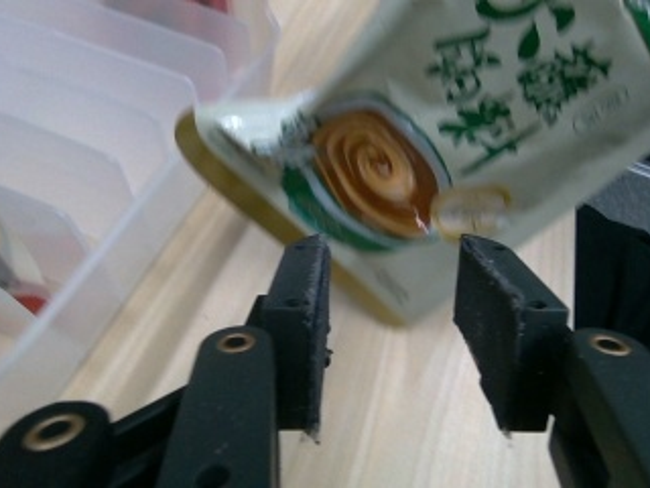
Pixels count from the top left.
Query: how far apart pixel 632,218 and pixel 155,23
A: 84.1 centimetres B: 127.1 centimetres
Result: B: 127.1 centimetres
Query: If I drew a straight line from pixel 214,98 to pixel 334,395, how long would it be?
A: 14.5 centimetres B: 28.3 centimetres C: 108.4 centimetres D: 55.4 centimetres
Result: A: 14.5 centimetres
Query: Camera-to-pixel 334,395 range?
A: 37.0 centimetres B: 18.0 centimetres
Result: B: 18.0 centimetres
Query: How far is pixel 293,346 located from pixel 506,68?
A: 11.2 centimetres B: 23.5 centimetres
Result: A: 11.2 centimetres
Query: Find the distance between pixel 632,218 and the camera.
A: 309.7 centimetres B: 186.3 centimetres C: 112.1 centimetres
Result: C: 112.1 centimetres
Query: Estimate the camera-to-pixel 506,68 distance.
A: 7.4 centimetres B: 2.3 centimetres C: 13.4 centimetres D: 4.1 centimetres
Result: C: 13.4 centimetres
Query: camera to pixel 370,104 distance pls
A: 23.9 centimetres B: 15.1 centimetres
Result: B: 15.1 centimetres
